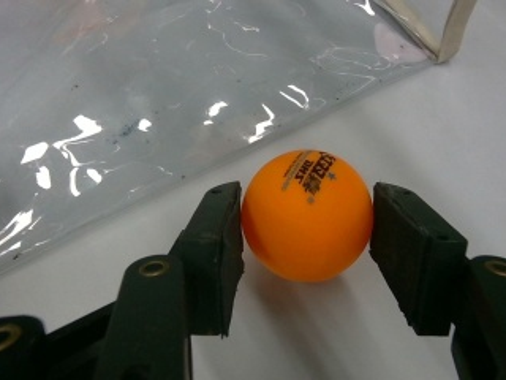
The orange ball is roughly 3 centimeters across.
